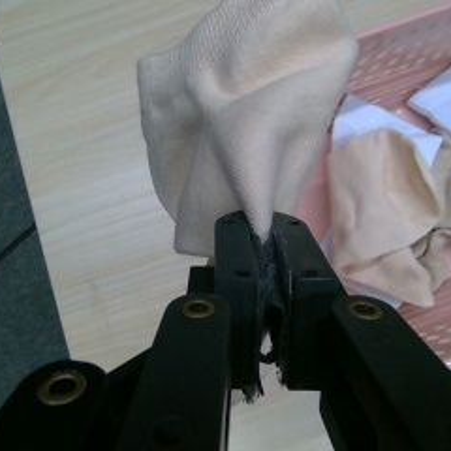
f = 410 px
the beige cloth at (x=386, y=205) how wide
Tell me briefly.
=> It's about 7.0 cm across.
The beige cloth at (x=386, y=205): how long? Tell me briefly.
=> Probably 11.3 cm.
